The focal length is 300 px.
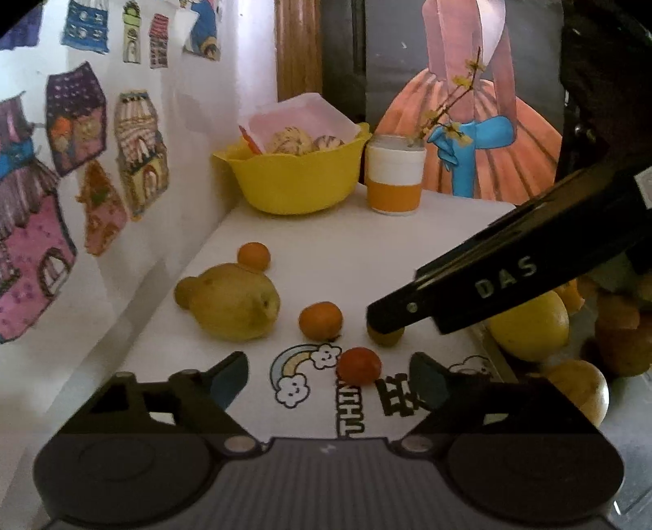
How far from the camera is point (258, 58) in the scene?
40.0 cm

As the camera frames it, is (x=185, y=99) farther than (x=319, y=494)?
Yes

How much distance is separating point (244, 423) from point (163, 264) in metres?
0.171

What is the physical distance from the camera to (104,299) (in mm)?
154

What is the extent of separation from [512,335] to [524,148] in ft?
2.502

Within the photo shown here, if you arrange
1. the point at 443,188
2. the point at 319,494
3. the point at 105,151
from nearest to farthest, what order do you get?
the point at 319,494 → the point at 105,151 → the point at 443,188

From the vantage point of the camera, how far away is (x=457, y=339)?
20.3cm

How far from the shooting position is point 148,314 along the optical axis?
222 millimetres

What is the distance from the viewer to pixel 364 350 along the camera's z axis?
172mm

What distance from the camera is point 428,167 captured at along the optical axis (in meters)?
0.707

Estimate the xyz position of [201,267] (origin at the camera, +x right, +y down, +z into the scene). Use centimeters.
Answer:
(-13.0, -1.6, 29.2)

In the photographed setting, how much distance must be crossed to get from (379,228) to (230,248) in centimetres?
17.8

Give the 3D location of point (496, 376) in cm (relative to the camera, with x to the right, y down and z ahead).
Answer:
(10.7, 6.0, 16.4)

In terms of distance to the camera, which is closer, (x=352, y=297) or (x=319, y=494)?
(x=319, y=494)

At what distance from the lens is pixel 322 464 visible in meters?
0.053

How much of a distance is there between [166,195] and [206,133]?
14.0 centimetres

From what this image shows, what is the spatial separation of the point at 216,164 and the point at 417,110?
1.700 ft

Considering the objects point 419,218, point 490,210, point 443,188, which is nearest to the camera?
point 419,218

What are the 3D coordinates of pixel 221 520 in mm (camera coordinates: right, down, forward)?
(-17, 37, 34)

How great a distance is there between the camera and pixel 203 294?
0.595ft

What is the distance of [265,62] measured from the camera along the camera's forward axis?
0.404 metres

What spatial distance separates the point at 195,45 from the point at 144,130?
0.167 m
